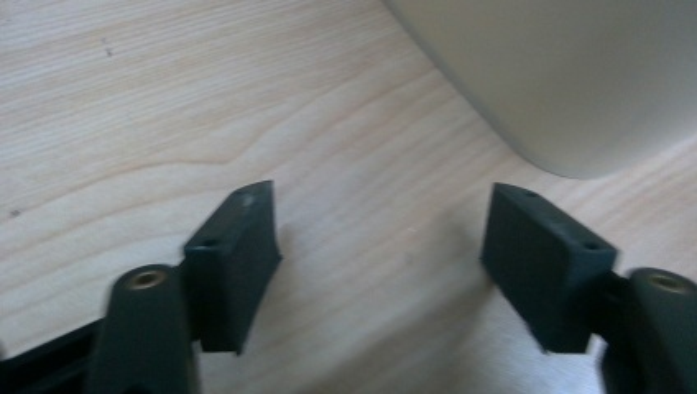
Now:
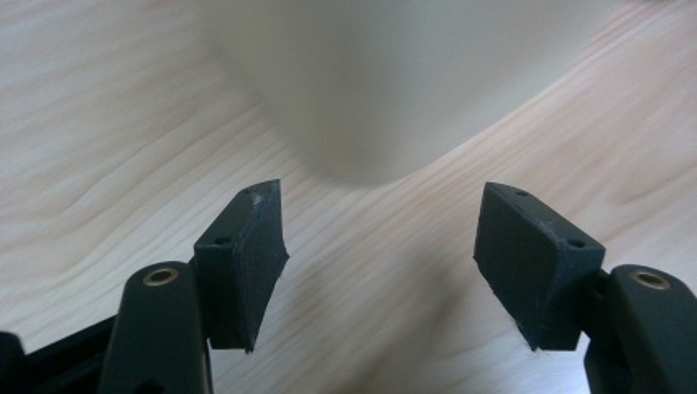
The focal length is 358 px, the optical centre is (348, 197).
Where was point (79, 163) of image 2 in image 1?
[242, 108]
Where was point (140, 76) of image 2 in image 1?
[298, 19]
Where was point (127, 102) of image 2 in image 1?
[287, 46]
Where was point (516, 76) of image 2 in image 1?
out of view
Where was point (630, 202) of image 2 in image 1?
out of view
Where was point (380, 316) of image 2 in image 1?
hidden
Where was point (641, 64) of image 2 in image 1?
out of view
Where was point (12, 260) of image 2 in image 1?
[181, 208]
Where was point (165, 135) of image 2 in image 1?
[335, 89]
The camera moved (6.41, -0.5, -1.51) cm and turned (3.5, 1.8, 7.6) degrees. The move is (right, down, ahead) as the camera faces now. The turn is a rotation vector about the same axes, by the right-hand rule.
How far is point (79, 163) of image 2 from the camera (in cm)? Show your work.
Match in image 1: (242, 108)
Lens distortion: small
Without the rotation = (242, 108) rotated by (-3.5, -1.8, -7.6) degrees = (222, 145)
Shift in x = 222 - 79 = 143 px
Pixels from centre = 222 - 348 = -126 px
Depth = (focal length · move right - pixels from centre · move ahead) / shift = (358 · 6.41 - (-126) · (-1.51)) / 143 = (2294.78 - 190.26) / 143 = 2104.52 / 143 = 14.7 cm
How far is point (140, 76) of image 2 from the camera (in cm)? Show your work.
Match in image 1: (298, 19)
Lens distortion: small
Without the rotation = (298, 19) rotated by (-3.5, -1.8, -7.6) degrees = (267, 53)
Shift in x = 267 - 140 = 127 px
Pixels from centre = 267 - 348 = -81 px
Depth = (focal length · move right - pixels from centre · move ahead) / shift = (358 · 6.41 - (-81) · (-1.51)) / 127 = (2294.78 - 122.31) / 127 = 2172.47 / 127 = 17.1 cm
